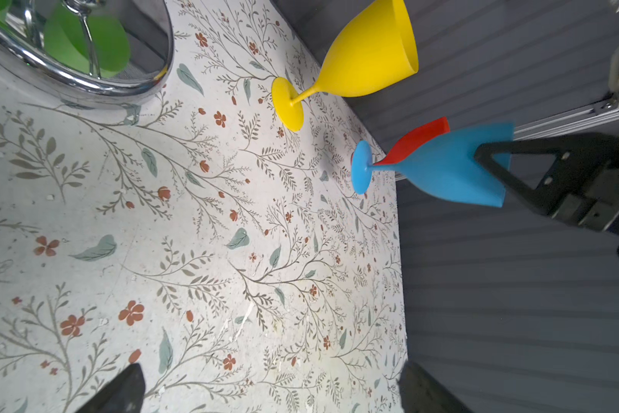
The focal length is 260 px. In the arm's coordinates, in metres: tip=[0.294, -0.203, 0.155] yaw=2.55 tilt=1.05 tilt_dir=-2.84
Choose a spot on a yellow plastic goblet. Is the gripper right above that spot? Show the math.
Yellow plastic goblet: at (371, 58)
Going straight down, the gripper lands at: (123, 345)
Error right in the image ≈ 0.157 m
Error up in the image ≈ 0.262 m
Image right, in the arm's axes = (cos(yaw), sin(yaw)) = (cos(2.55), sin(2.55)) = (-0.830, 0.558)
Image up, in the arm's axes = (-sin(yaw), cos(yaw)) = (-0.558, -0.830)
Move = error right * image right + error up * image up = 0.157 * (-0.830, 0.558) + 0.262 * (-0.558, -0.830) = (-0.277, -0.130) m
Goal = tip + move = (0.294, -0.203) + (-0.277, -0.130) = (0.017, -0.333) m
Distance to move = sqrt((-0.277)^2 + (-0.130)^2) = 0.306 m
Lined up (within 0.02 m)? 0.306 >= 0.02, so no
